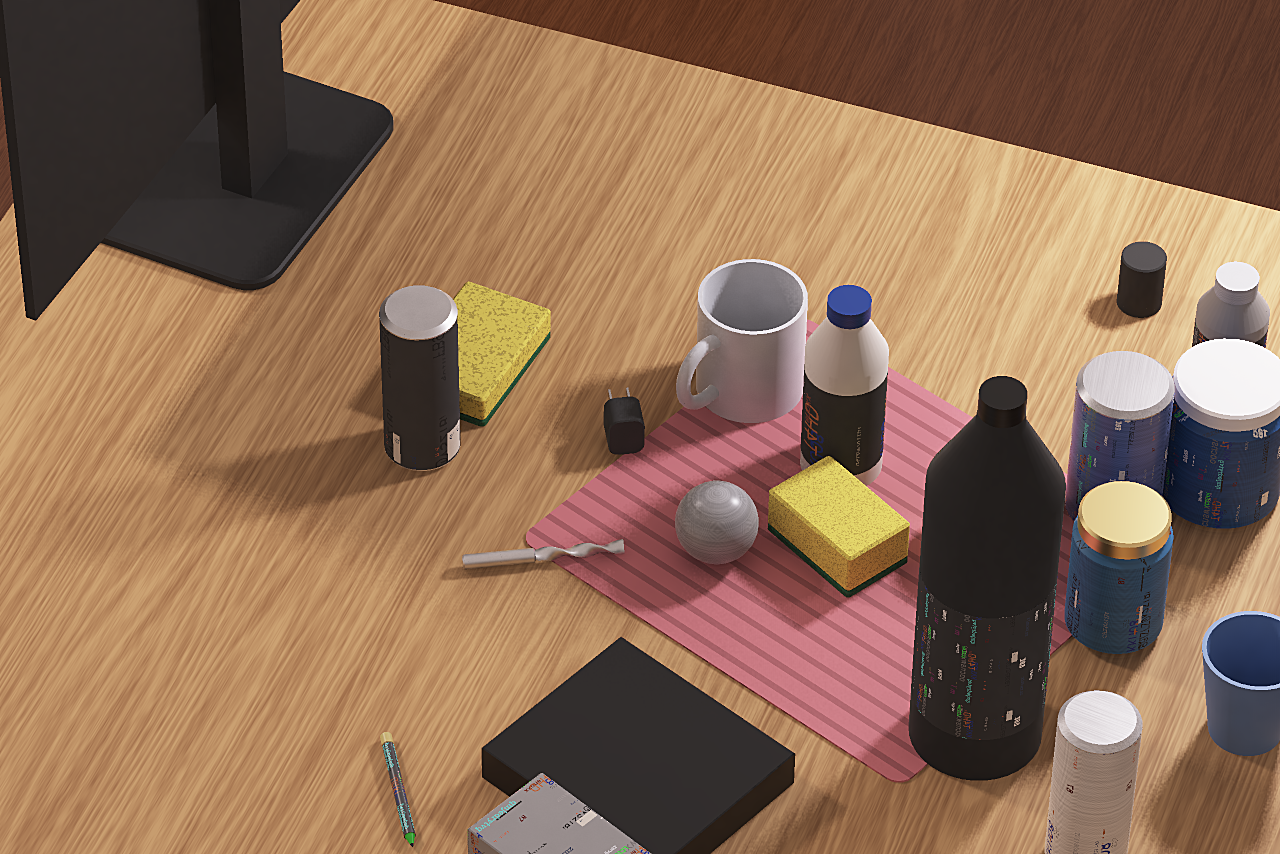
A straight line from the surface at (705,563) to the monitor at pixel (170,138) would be 0.50 m long.
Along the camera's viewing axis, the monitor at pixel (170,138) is 3.55 m out.
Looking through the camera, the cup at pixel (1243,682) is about 3.31 m away.
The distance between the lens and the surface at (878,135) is 3.72 m.
